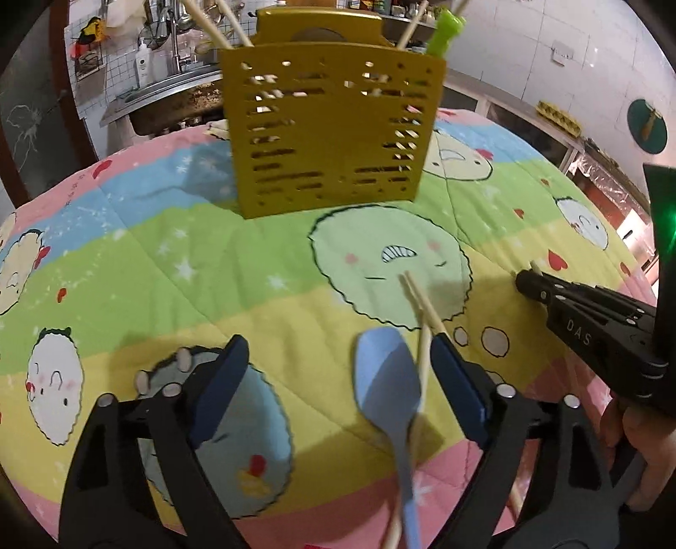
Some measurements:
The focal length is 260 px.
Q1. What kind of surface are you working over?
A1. A colourful cloth with cartoon characters

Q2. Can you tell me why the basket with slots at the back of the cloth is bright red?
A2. The slotted basket isn't red; it's a mustard yellow.

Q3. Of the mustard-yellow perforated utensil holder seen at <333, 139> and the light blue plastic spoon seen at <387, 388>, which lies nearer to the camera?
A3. The light blue plastic spoon

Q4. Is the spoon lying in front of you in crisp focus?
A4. No, the spoon looks slightly soft and blurry.

